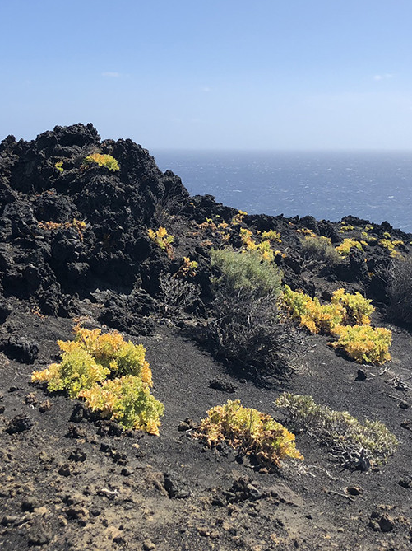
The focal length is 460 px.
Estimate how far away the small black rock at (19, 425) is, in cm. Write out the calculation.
Opposite edges: (5, 429), (32, 420)
Physical size ≈ 30.7 cm
Size in the image = √((32 - 5)² + (429 - 420)²) = 28 px
Distance = focal length × physical size / size in the image = 460 × 30.7 / 28 = 504.4 cm
